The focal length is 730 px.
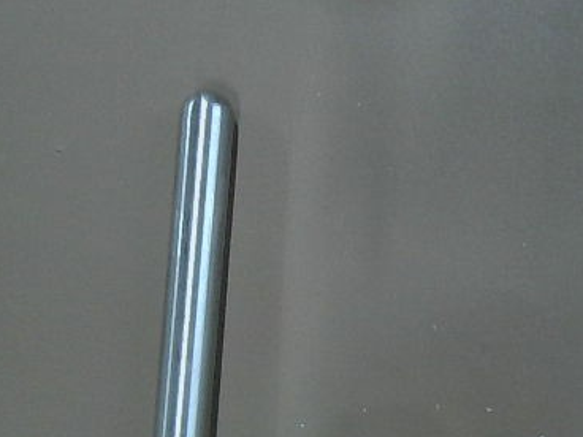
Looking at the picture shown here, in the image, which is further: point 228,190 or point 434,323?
point 228,190

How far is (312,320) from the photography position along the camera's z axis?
0.336 metres

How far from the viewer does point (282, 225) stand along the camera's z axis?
0.344m

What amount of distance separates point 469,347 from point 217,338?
11.5 centimetres

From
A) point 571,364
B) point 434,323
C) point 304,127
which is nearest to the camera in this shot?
point 571,364

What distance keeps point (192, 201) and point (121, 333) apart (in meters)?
0.080

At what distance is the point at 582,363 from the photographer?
296 millimetres

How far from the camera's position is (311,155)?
0.341m

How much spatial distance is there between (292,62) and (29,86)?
0.141m

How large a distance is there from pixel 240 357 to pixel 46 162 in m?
0.142

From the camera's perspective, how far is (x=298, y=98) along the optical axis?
1.131ft

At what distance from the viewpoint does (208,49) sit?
36.2 centimetres

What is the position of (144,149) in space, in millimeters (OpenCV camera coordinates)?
(-71, -33, 369)

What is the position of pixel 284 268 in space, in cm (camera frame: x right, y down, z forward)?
(-0.3, 2.3, 34.2)

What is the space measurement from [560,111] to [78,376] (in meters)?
0.262

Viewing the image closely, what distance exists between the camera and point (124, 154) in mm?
373

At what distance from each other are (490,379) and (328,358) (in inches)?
2.89

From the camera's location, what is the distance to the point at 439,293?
31.8 centimetres

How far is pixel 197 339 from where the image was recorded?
0.334 m

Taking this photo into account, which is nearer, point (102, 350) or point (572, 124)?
point (572, 124)

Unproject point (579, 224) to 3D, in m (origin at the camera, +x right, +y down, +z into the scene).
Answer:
(0.121, 0.002, 0.300)

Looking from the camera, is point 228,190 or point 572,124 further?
point 228,190

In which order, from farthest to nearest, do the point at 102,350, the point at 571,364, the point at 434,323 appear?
the point at 102,350 > the point at 434,323 > the point at 571,364
